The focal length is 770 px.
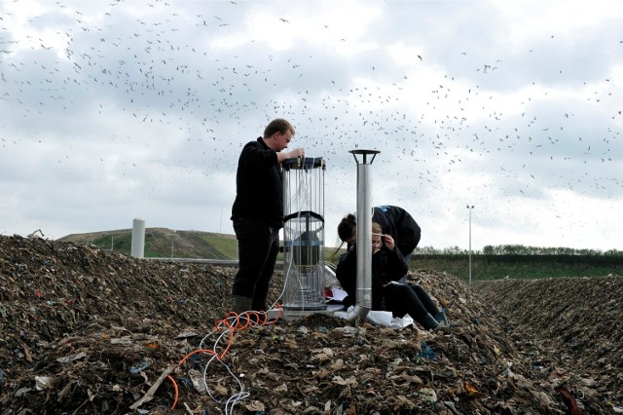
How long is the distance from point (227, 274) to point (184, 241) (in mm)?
24464

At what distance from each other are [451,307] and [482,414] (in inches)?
282

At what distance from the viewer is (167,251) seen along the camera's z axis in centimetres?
3631

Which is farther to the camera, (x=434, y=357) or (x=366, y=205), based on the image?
(x=366, y=205)

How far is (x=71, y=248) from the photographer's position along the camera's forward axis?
1138 cm

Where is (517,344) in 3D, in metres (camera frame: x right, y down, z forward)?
(3.37, 2.24, 12.54)

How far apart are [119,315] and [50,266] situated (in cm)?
137

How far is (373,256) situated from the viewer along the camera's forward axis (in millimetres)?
7445

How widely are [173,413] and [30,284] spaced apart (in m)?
5.32

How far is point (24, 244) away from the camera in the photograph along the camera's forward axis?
10742 mm

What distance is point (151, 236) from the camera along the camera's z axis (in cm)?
3928

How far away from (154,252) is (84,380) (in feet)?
102

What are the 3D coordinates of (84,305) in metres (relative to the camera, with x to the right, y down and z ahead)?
(-2.86, 1.23, 9.64)

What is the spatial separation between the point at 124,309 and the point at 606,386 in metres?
6.17

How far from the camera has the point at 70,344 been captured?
5.79m

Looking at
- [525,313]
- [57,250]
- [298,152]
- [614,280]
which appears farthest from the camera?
[525,313]

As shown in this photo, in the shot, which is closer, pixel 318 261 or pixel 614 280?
pixel 318 261

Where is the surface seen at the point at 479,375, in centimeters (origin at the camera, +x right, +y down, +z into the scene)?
(124, 124, 565)

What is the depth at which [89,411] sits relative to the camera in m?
4.89

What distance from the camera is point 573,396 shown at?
6273 mm

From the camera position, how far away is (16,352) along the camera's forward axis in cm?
764

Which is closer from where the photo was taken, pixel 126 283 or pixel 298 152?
pixel 298 152

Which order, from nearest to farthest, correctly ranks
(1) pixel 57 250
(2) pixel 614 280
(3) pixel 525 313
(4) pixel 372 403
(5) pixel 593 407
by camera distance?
(4) pixel 372 403 < (5) pixel 593 407 < (1) pixel 57 250 < (2) pixel 614 280 < (3) pixel 525 313
